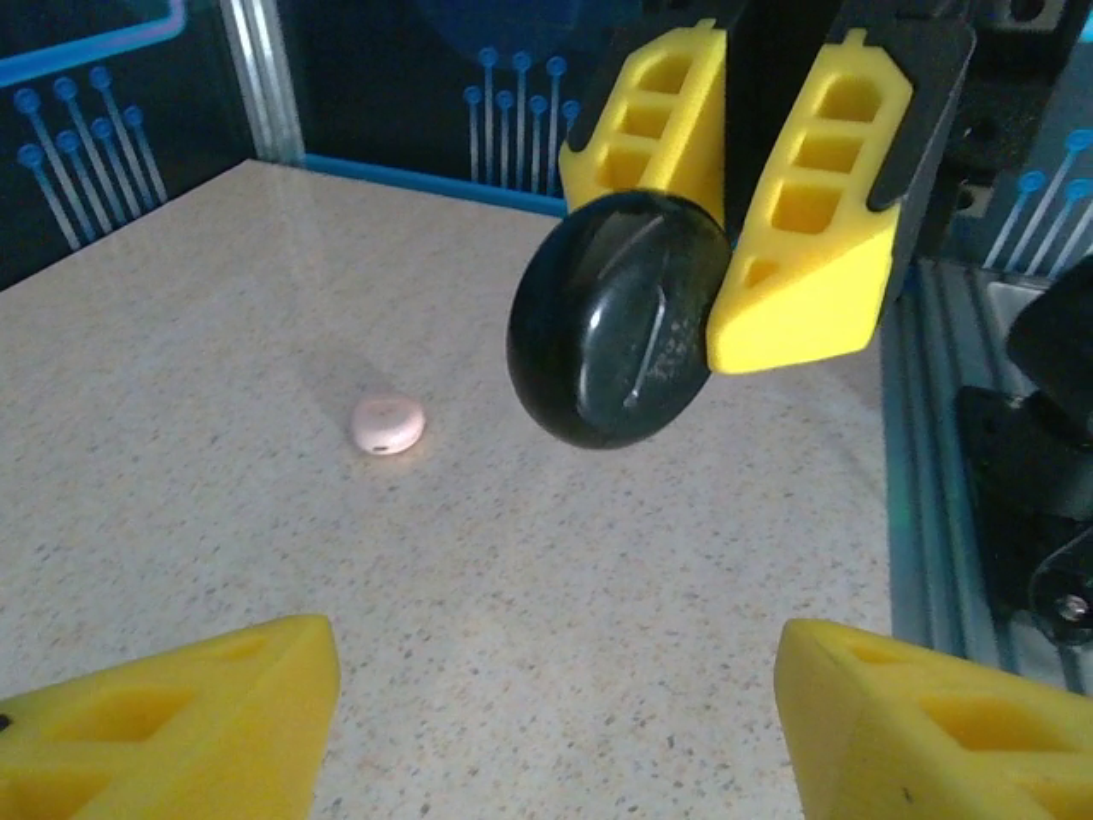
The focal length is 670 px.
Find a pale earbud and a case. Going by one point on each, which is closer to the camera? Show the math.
Pale earbud: at (388, 424), depth ≈ 42.0 cm
Case: at (615, 325), depth ≈ 10.7 cm
Depths: 10.7 < 42.0
Answer: case
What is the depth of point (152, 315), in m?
0.534
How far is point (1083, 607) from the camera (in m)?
0.335
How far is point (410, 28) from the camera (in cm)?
68.2
